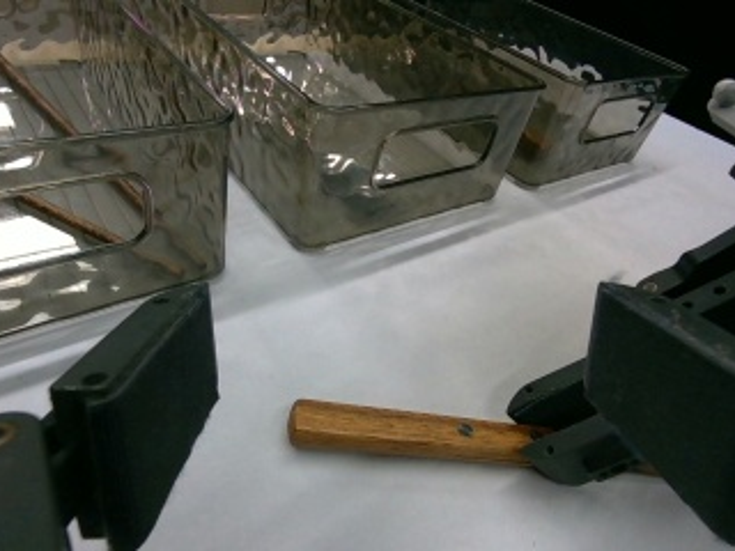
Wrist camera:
Input: What is the distance between the camera and the surface at (x=637, y=366)? Roughly is fine.
Output: I'd say 8cm.
Input: What's the distance to the surface at (x=729, y=469) from the camera position? Roughly is fine.
Output: The camera is 7cm from the surface at (x=729, y=469).
Input: Please tell me the depth of the surface at (x=171, y=67) as seen from the camera. Roughly is fine.
Output: Somewhere near 21cm.
Input: Depth of the surface at (x=118, y=214) from the viewer? Roughly is fine.
Output: It's 24cm away.
Input: Which is nearer in depth, the surface at (x=607, y=49) or the surface at (x=106, y=60)?
Output: The surface at (x=106, y=60) is nearer the lens.
Input: How much distance separates the camera from the surface at (x=561, y=483)? Roughly is fine.
Output: 17cm or so.
